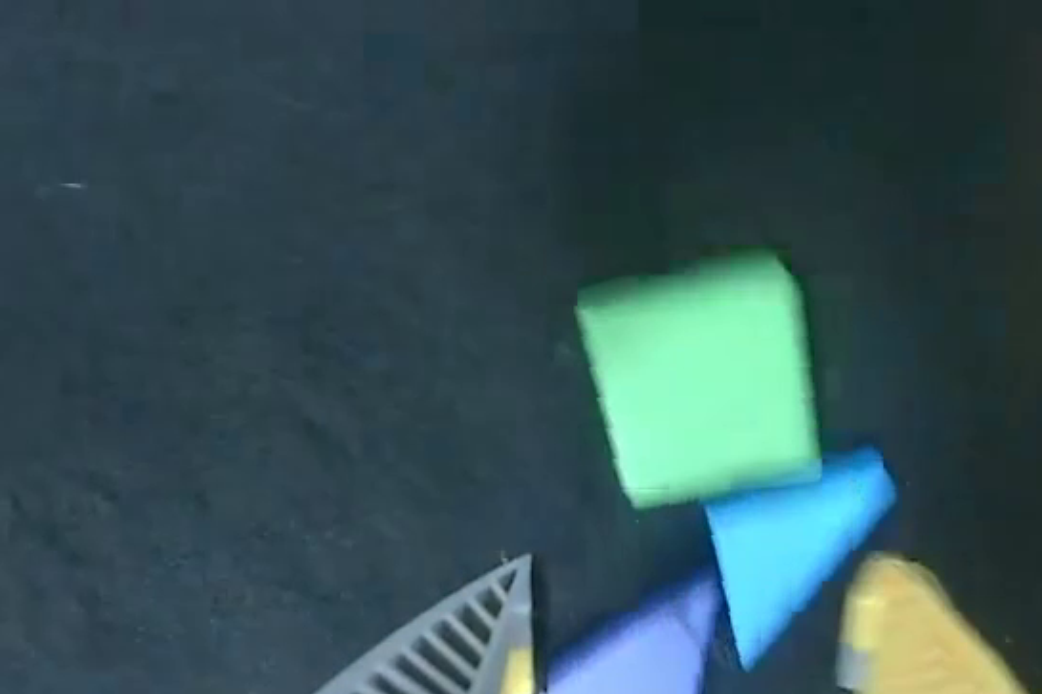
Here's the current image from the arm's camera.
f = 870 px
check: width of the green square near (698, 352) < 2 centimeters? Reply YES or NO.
NO
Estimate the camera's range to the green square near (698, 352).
143 millimeters or so.
